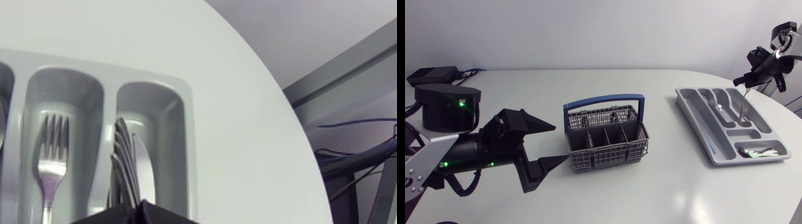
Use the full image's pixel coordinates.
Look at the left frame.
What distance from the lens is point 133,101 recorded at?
250mm

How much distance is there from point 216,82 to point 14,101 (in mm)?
231

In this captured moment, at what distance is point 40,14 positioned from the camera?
10.45 inches

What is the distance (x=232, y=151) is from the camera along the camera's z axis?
32.6 cm

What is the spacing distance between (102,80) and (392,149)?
84.7cm

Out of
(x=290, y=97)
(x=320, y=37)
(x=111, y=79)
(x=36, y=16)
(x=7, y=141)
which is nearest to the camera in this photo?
(x=7, y=141)

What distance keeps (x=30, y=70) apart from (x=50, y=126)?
6.1cm

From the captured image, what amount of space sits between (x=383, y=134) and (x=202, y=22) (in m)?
0.87

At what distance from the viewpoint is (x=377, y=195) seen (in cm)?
69.0

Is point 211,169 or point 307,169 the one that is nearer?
point 211,169

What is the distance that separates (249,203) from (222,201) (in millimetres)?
36

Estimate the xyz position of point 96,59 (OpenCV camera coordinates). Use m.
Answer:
(-0.099, -0.053, 0.280)

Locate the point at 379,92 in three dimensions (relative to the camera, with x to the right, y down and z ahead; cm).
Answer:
(22.9, -2.7, 32.9)

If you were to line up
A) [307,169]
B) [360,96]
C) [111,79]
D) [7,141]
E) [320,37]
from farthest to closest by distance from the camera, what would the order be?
[320,37], [307,169], [360,96], [111,79], [7,141]

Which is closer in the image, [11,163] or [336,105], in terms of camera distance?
[11,163]

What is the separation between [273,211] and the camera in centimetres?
32.7

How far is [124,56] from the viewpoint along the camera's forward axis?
30.0 cm

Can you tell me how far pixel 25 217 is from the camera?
0.19 metres

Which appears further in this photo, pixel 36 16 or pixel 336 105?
pixel 336 105

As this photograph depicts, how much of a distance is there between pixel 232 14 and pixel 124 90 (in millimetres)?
413

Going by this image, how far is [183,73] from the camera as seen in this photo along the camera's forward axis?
33.1cm

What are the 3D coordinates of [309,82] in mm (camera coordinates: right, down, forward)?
(162, -43, 418)

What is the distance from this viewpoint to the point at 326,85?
39.2 cm
